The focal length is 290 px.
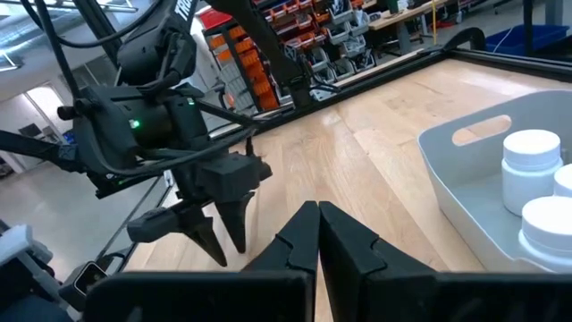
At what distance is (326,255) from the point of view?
0.086 metres

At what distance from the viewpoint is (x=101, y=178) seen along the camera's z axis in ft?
2.657

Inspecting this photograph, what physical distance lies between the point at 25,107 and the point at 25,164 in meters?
0.963

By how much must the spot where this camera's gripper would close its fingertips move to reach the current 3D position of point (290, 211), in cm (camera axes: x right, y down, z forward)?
(-0.7, 5.4, 30.6)

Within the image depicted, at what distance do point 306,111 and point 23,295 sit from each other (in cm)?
124.8

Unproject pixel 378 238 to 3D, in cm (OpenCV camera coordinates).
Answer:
(2.3, 2.0, 7.3)

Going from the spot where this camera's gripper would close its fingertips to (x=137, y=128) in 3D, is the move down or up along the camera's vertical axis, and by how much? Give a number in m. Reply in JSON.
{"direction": "up", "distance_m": 0.048}

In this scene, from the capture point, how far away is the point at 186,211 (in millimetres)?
294

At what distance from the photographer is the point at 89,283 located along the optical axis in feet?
1.291

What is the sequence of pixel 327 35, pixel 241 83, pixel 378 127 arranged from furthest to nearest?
1. pixel 241 83
2. pixel 327 35
3. pixel 378 127

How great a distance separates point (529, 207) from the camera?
0.183 meters

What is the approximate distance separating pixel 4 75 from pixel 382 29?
543.0 centimetres

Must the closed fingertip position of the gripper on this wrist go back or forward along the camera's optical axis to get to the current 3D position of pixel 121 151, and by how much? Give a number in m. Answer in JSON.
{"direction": "forward", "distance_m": 0.133}

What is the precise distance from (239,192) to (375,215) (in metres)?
0.164

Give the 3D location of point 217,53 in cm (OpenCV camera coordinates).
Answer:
(-66.3, -102.8, 272.8)

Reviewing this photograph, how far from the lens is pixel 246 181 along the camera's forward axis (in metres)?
0.293

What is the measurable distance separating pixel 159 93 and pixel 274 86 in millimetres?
2479

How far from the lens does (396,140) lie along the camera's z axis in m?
0.468

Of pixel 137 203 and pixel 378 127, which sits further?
pixel 137 203

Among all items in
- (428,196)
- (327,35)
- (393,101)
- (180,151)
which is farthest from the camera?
(327,35)

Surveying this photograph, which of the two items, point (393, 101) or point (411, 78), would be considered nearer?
point (393, 101)

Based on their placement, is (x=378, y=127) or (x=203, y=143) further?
(x=378, y=127)

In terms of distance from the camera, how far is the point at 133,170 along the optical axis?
0.247m

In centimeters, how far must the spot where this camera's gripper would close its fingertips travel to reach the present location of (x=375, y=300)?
5.8

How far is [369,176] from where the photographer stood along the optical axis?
411mm

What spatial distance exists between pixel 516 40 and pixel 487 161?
2.959 meters

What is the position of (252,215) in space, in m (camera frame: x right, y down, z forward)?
(-0.053, 0.083, 0.443)
